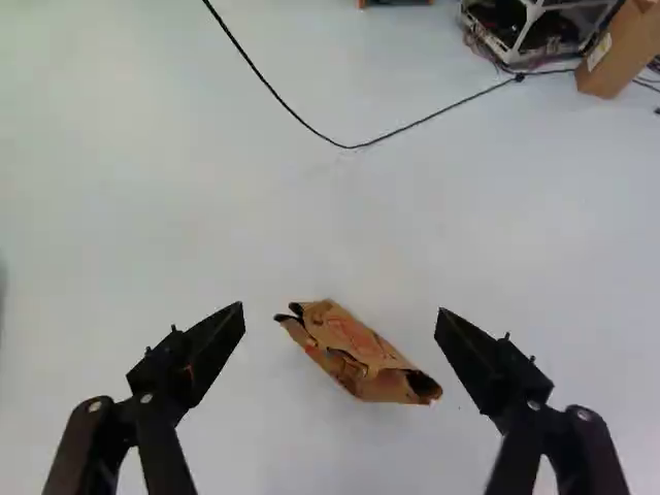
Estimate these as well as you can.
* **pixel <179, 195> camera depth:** 1066 millimeters.
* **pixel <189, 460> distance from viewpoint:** 711 millimeters.
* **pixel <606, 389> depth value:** 754 millimeters.
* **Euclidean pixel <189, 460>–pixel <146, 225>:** 872 millimeters.
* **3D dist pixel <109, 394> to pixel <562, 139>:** 2122 millimeters.
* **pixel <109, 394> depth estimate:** 774 millimeters.
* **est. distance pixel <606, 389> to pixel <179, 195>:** 1733 millimeters.
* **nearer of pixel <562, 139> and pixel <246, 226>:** Pixel <246, 226>.
